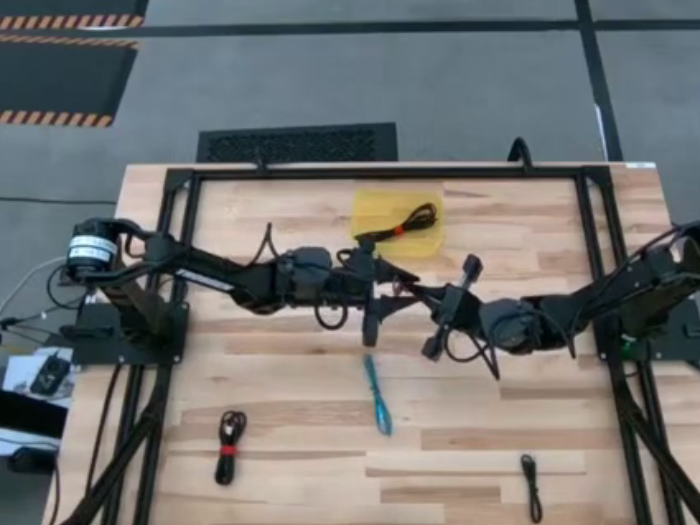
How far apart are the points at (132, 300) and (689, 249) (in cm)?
82.0
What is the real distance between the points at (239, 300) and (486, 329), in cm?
38.4
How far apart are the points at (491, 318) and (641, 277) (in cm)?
20.4
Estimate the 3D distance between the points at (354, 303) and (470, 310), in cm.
18.2
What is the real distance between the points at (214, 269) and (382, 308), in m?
0.257
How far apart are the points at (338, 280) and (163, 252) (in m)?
0.264
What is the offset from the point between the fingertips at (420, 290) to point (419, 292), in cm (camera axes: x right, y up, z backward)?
-0.2, -0.3, -0.9
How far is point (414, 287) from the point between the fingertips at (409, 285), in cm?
1.3
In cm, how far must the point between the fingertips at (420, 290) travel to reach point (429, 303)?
2.6
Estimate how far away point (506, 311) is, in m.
0.738
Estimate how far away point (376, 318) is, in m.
0.803
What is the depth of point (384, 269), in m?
0.856
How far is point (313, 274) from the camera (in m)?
0.754
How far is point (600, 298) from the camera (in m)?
0.737
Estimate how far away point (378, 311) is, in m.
0.820
